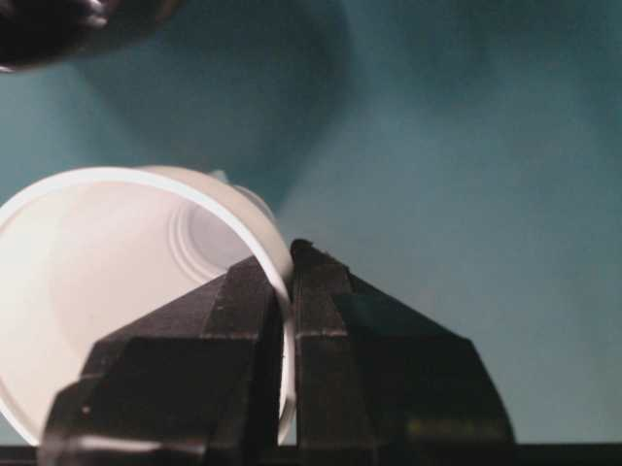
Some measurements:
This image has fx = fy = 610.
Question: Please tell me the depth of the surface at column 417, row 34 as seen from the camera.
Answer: Approx. 19.1 cm

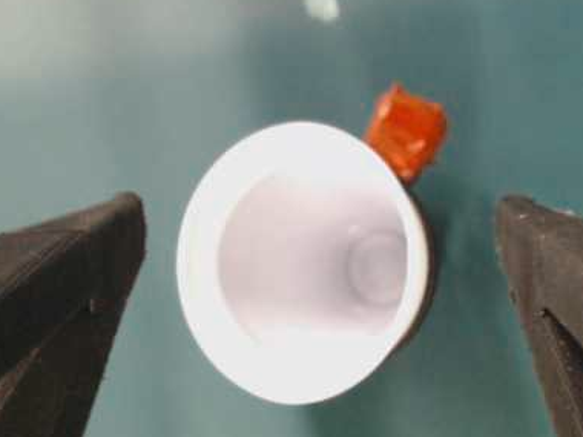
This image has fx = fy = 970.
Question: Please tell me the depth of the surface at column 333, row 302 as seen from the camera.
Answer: Approx. 34.1 cm

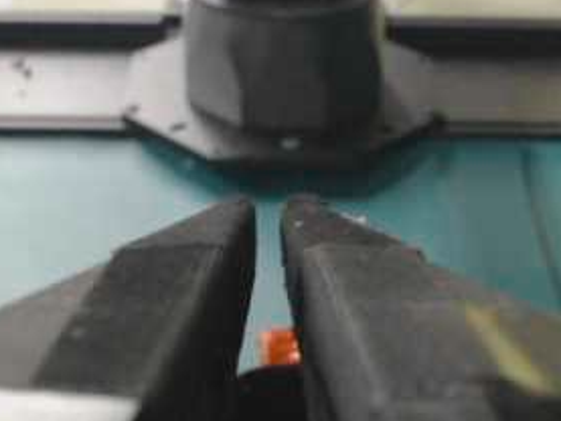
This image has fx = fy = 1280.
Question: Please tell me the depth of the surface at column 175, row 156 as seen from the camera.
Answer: Approx. 82.2 cm

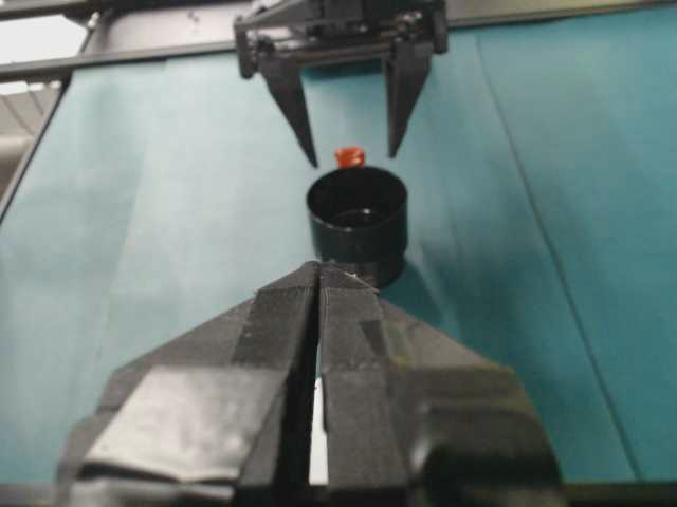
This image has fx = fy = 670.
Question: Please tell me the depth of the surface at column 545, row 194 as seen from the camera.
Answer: Approx. 55.0 cm

